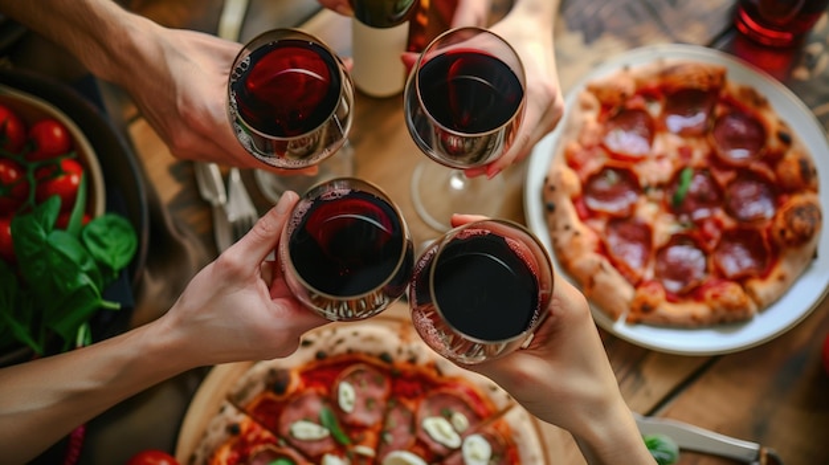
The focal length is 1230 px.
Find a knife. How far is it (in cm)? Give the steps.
Location: (215, 200)
Edges: (204, 163), (227, 247)
Size in pixels = sqrt((227 - 204)^2 + (247 - 163)^2) = 87 px
Actual size ≈ 8.0 cm
Distance from the camera = focal length * actual size / size in pixels = 1230 * 8.0 / 87 = 113.1 cm
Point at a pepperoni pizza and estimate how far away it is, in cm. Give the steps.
Location: (680, 196)
Edges: (563, 122), (801, 273)
Size in pixels = sqrt((801 - 563)^2 + (273 - 122)^2) = 282 px
Actual size ≈ 27.3 cm
Distance from the camera = focal length * actual size / size in pixels = 1230 * 27.3 / 282 = 119.1 cm
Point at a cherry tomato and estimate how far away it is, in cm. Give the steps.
Location: (58, 182)
Edges: (35, 198), (82, 167)
Size in pixels = sqrt((82 - 35)^2 + (198 - 167)^2) = 56 px
Actual size ≈ 5.0 cm
Distance from the camera = focal length * actual size / size in pixels = 1230 * 5.0 / 56 = 109.8 cm
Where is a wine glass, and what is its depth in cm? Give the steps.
Location: (462, 121)
Edges: (446, 229), (476, 28)
Size in pixels = sqrt((476 - 446)^2 + (229 - 28)^2) = 203 px
Actual size ≈ 15.8 cm
Distance from the camera = focal length * actual size / size in pixels = 1230 * 15.8 / 203 = 95.7 cm
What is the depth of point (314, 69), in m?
0.955
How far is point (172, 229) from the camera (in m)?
1.151
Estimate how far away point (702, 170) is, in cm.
121.4
